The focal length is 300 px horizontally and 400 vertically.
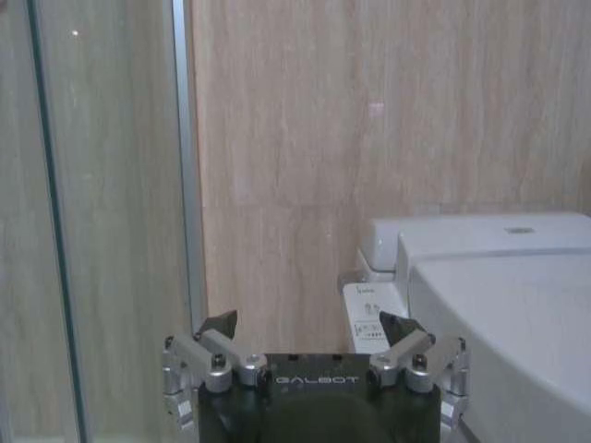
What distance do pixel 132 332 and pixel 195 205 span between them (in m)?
0.302

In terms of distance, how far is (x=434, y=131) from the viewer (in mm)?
717

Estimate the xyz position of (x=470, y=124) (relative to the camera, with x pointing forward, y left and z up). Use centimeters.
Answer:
(71.7, -40.7, 18.3)

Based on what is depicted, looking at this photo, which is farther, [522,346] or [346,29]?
[346,29]

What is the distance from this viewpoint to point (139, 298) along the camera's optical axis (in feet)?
2.445

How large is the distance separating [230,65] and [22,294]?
2.137 feet

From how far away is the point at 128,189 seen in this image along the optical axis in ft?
2.367

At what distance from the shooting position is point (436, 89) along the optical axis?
2.312 ft

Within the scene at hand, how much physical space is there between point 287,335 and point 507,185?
606mm

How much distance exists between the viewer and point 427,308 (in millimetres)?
402

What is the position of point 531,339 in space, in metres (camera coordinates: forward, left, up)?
(0.327, -0.252, -0.092)

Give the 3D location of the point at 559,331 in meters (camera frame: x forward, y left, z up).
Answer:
(0.331, -0.286, -0.087)

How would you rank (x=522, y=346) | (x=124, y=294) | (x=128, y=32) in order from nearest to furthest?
(x=522, y=346) → (x=128, y=32) → (x=124, y=294)

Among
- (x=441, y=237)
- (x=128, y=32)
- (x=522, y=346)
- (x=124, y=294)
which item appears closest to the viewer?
(x=522, y=346)

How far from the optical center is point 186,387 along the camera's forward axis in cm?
15.1

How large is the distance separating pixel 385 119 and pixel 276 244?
1.123ft

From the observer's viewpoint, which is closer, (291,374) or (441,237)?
(291,374)

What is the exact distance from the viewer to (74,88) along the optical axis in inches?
27.56

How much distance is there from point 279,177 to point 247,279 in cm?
20.1

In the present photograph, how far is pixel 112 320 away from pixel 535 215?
0.947m

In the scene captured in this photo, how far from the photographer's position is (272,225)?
73.2 centimetres

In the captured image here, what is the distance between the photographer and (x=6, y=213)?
0.714m

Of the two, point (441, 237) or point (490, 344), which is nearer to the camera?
point (490, 344)
